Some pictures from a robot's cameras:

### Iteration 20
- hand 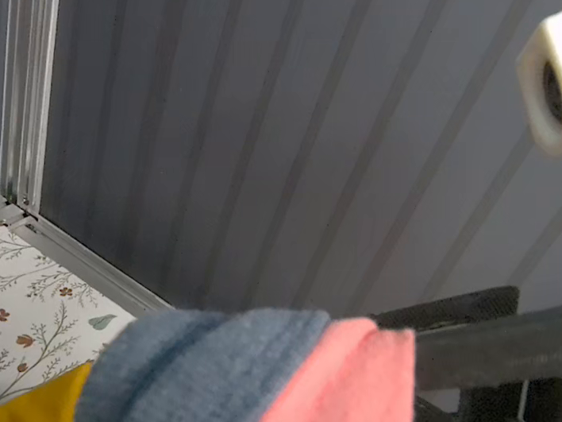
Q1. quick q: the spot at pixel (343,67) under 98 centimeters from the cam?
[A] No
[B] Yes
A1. [B]

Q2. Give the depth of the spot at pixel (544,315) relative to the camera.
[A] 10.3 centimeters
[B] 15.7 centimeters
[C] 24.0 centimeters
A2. [A]

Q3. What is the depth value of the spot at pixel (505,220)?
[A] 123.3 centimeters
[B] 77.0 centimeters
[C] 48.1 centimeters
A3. [C]


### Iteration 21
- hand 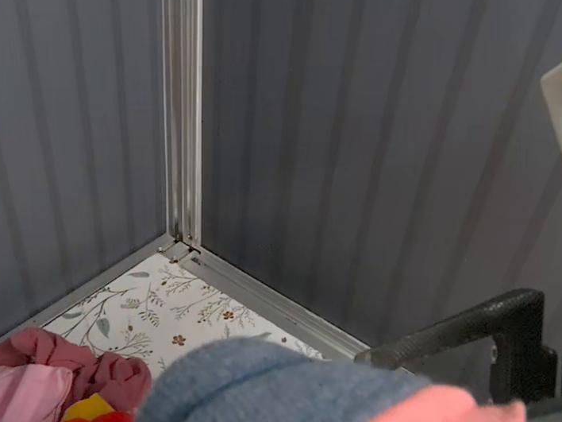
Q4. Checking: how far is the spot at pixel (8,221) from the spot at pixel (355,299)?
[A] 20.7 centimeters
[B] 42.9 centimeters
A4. [B]

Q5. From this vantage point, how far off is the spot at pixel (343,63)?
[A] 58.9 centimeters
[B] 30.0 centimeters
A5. [A]


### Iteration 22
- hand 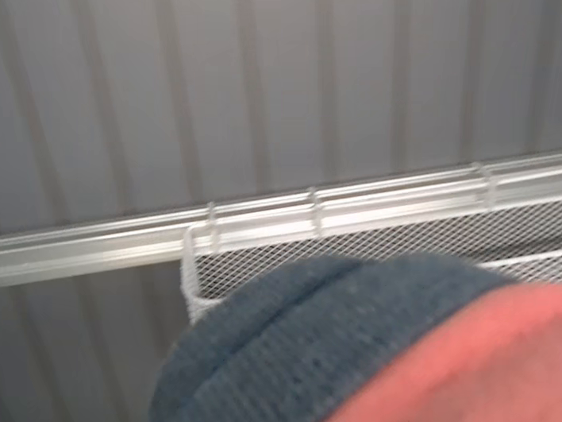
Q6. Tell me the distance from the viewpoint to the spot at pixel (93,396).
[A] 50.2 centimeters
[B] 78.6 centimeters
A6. [A]

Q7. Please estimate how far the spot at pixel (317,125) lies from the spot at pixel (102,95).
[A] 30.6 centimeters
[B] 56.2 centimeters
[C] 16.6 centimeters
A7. [C]

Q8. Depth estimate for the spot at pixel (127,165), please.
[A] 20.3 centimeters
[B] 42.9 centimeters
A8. [B]


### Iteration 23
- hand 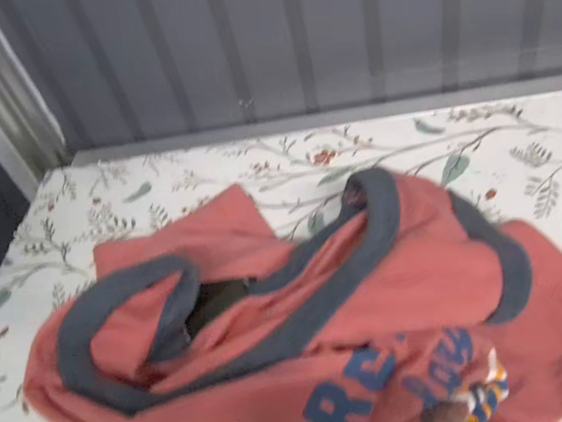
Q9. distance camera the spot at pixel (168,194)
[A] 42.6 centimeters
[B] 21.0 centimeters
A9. [A]

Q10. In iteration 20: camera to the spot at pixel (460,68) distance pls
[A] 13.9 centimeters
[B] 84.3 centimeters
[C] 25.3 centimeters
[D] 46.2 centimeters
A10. [D]

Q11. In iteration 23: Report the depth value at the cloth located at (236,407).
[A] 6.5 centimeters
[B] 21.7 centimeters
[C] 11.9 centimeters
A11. [B]

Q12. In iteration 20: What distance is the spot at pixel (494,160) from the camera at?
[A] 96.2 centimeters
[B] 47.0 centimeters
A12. [B]

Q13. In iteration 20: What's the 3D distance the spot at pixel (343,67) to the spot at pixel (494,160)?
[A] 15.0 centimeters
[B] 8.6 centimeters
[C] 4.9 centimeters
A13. [A]

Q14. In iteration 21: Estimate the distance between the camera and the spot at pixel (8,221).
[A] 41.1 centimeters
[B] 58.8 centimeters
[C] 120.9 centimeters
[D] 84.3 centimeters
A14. [B]

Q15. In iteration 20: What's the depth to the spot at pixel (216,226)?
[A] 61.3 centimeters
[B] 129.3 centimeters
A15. [A]

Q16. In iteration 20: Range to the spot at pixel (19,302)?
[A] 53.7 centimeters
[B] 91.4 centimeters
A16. [A]

